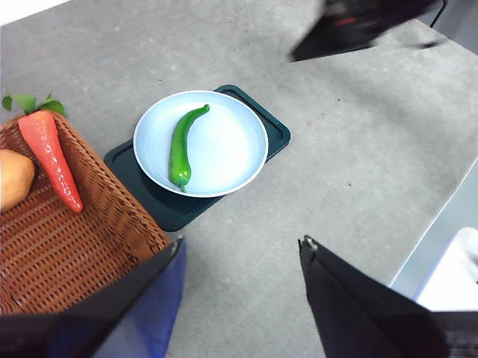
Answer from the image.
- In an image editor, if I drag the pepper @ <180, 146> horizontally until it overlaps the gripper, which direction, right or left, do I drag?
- right
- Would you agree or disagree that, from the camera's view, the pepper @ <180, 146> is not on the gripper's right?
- agree
